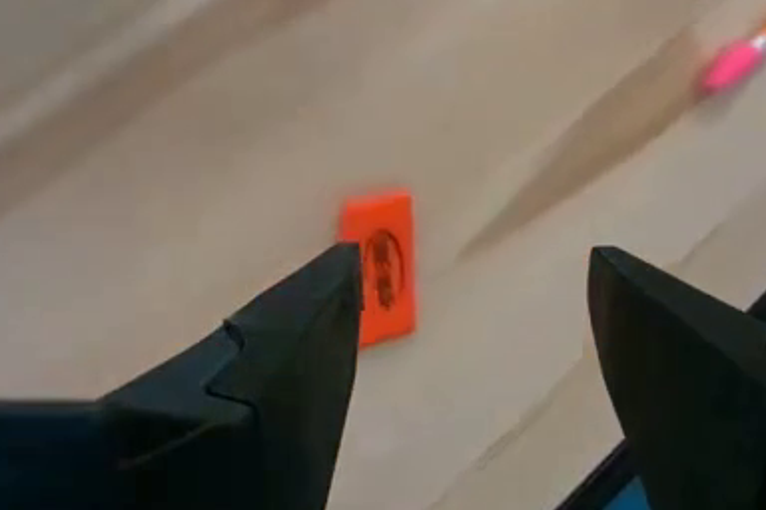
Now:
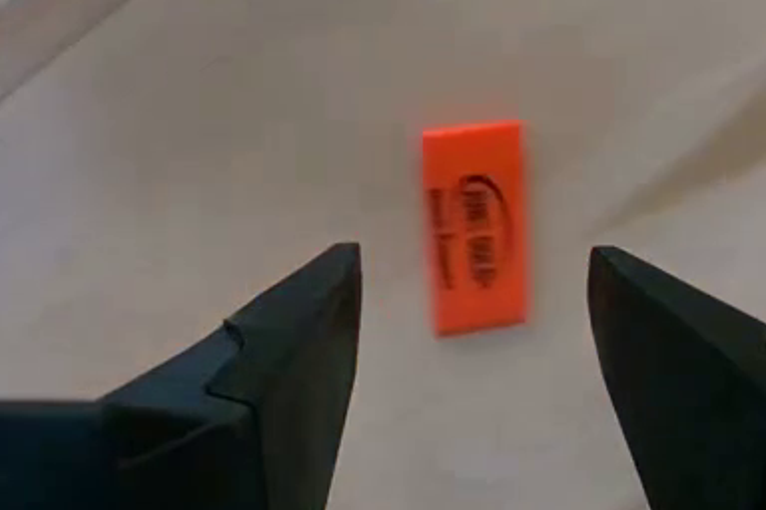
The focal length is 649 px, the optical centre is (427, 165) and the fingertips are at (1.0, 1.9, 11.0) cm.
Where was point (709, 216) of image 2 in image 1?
[520, 249]
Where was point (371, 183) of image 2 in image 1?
[304, 240]
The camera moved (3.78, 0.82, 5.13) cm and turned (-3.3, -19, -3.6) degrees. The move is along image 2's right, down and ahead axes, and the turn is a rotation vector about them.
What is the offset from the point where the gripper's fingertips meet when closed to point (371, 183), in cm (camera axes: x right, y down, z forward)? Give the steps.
Match in image 1: (304, 240)
Lens distortion: small
With the camera's turn undone = (304, 240) rotated by (3.3, 19, 3.6) degrees = (518, 201)
Shift in x = 518 - 371 = 147 px
Pixels from centre = 518 - 427 = 91 px
Depth = (focal length * move right - pixels from centre * move ahead) / shift = (649 * 3.78 - 91 * 5.13) / 147 = (2453.22 - 466.83) / 147 = 1986.39 / 147 = 13.5 cm
Right of the camera = (x - centre x) * depth / focal length = (371 - 427) * 13.5 / 649 = -1.2 cm
Down from the camera = (y - centre y) * depth / focal length = (183 - 165) * 13.5 / 649 = 0.4 cm
From the fingertips = (right, down, depth) - fingertips = (-1.2, 0.4, 13.5) - (1.0, 1.9, 11.0) = (-2.2, -1.5, 2.5) cm
If I closed now, would that point be between the fingertips? no
